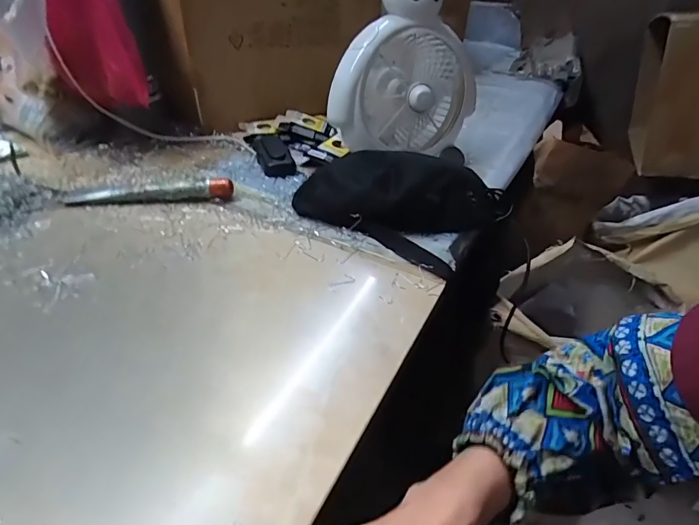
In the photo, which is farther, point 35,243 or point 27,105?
point 27,105

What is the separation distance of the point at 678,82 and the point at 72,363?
0.99 metres

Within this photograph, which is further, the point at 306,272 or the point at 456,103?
the point at 456,103

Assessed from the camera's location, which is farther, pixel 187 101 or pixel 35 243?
pixel 187 101

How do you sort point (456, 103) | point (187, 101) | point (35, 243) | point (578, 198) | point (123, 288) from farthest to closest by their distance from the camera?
point (578, 198) > point (187, 101) > point (456, 103) > point (35, 243) > point (123, 288)

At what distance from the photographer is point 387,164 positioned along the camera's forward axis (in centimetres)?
57.8

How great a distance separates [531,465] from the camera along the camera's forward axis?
0.28 meters

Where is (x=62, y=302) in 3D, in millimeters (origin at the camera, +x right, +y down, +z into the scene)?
(-290, 41, 481)

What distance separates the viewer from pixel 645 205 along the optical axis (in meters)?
1.04

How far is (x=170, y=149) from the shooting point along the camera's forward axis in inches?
29.89

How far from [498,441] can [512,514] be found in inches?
1.87

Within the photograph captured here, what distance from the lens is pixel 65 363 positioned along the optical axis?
1.376 ft

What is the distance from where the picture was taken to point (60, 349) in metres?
0.43

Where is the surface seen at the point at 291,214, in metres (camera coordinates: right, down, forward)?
(-0.076, -0.064, 0.610)

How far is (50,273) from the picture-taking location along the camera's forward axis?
51.0cm

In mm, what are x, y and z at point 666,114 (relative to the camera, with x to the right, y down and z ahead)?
(618, -288, 808)

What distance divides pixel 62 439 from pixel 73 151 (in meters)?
0.54

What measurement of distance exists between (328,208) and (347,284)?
122 millimetres

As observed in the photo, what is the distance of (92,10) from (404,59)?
44.1cm

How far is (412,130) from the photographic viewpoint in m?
0.77

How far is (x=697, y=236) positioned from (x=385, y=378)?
79.1cm

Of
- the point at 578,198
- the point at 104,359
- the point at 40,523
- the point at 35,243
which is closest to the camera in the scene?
the point at 40,523

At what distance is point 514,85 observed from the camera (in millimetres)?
1192
